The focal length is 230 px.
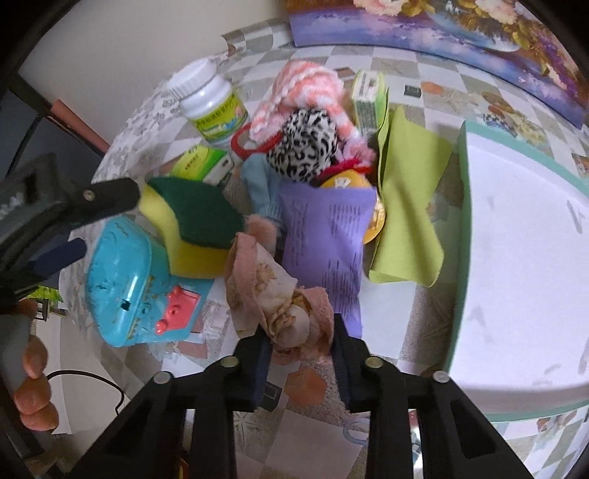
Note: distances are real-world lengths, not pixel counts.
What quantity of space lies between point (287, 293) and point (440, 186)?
15.6cm

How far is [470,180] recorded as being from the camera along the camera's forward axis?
119 mm

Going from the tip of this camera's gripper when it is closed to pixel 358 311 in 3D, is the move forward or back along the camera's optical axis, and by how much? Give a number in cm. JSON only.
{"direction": "forward", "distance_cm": 1.9}

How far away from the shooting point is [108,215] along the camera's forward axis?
0.268 feet

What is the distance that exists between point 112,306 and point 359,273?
16.3cm

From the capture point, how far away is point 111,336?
104mm

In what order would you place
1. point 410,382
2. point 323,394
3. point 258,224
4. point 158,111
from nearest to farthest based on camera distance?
point 410,382, point 258,224, point 323,394, point 158,111

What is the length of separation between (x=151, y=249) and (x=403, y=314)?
0.171m

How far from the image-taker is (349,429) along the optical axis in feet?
0.426

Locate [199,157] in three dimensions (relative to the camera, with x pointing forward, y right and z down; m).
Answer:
(0.203, -0.103, -0.106)

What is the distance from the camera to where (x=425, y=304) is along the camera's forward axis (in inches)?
5.52

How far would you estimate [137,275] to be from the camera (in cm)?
10.9

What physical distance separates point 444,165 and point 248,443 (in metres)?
0.295

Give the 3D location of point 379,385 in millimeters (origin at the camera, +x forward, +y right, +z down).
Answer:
(65, 28, 43)

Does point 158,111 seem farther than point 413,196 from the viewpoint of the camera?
Yes

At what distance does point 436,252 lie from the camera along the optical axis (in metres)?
0.120

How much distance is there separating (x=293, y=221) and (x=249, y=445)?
18.6 cm

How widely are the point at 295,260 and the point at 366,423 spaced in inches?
5.13

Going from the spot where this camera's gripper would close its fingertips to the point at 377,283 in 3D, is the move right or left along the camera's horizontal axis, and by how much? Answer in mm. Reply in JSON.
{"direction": "right", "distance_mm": 55}

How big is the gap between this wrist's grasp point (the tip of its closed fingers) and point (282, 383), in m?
0.063

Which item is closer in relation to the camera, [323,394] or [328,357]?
[328,357]

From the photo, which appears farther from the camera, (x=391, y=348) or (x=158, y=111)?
(x=158, y=111)

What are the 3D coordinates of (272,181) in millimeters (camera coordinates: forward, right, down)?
(158, -19, -57)

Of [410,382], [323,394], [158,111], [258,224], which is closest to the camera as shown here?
[410,382]

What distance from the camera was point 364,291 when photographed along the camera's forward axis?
15.5cm

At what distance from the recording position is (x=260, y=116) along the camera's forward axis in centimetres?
19.4

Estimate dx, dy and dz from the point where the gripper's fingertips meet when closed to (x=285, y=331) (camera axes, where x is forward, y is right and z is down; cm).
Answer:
(-3.4, -0.7, -0.5)
